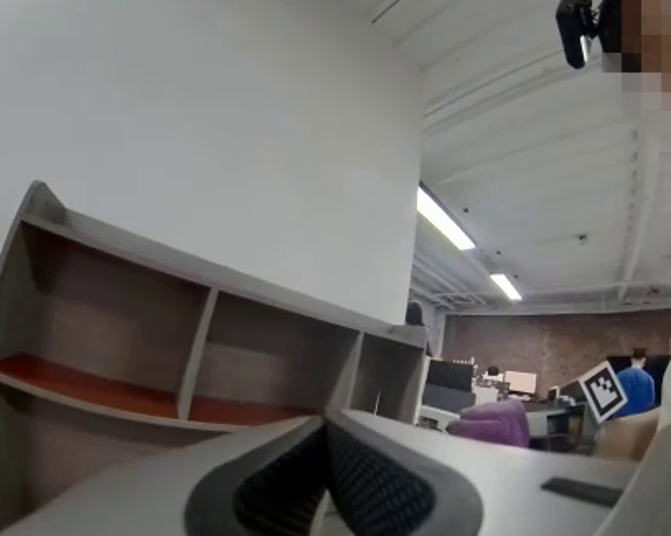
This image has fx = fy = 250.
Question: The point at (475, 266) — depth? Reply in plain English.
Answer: Estimated at 3931 millimeters.

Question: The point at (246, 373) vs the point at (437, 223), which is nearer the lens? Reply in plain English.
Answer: The point at (246, 373) is closer.

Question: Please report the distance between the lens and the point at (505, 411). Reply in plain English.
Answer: Looks like 265 millimeters.

